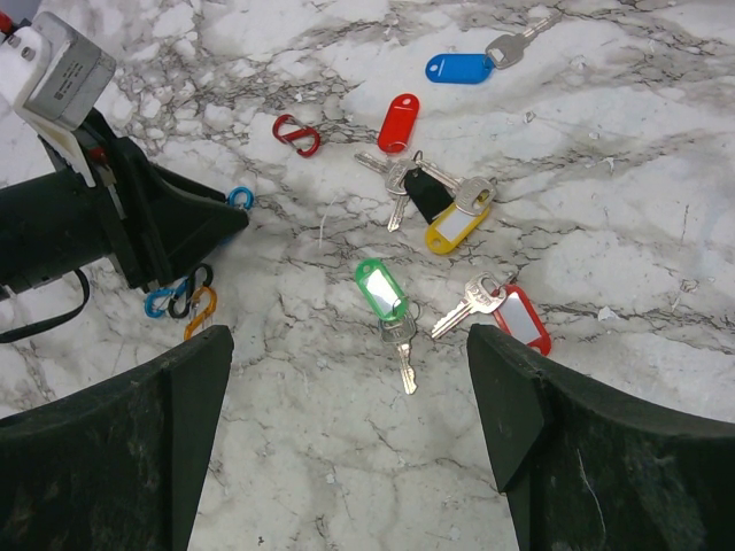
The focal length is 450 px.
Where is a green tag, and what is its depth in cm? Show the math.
Position in the image: (388, 301)
Endpoints: (367, 299), (394, 281)
Span in pixels = sqrt((394 - 367)**2 + (299 - 281)**2) = 32 px
Physical span ~ 2.1 cm
Depth = focal length * physical span / span in pixels = 450 * 2.1 / 32 = 29.5 cm
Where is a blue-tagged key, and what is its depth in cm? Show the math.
Position in the image: (448, 68)
Endpoints: (426, 68), (492, 68)
Span in pixels = 492 - 426 = 66 px
Physical span ~ 4.7 cm
Depth = focal length * physical span / span in pixels = 450 * 4.7 / 66 = 32.0 cm
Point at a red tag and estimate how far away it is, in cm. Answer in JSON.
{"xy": [402, 115], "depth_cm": 32.2}
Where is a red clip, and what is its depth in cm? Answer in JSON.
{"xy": [304, 131], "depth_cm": 35.1}
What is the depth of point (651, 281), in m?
0.243
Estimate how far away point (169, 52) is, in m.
0.448
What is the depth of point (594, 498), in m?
0.070
